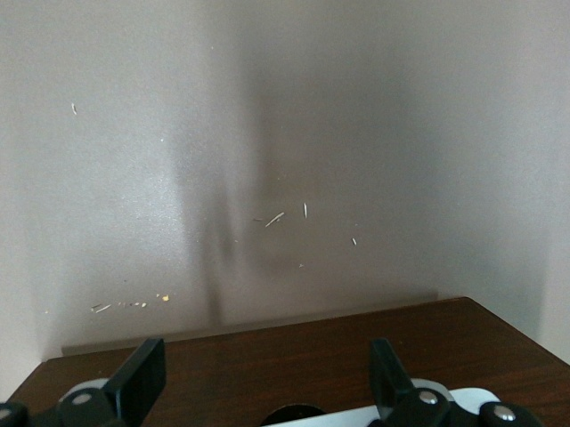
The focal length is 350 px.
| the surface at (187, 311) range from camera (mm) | 261 |
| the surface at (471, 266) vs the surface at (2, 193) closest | surface at (2, 193) |
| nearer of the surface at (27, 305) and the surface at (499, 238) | surface at (27, 305) |
